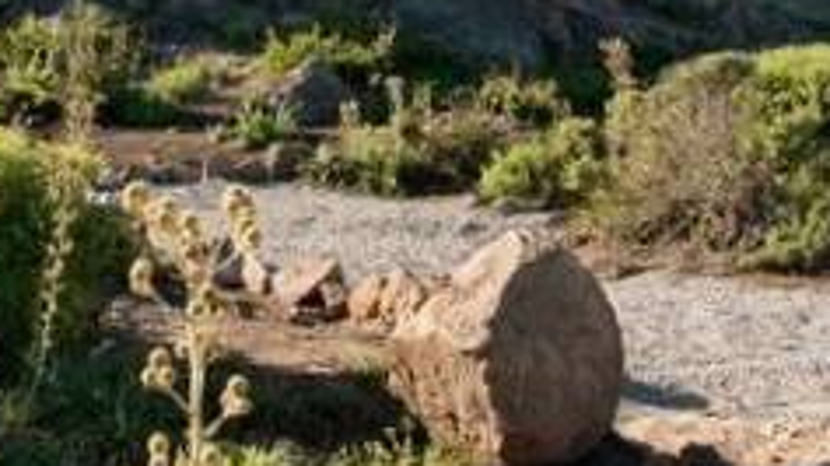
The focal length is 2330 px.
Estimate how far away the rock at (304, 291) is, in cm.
1022.7
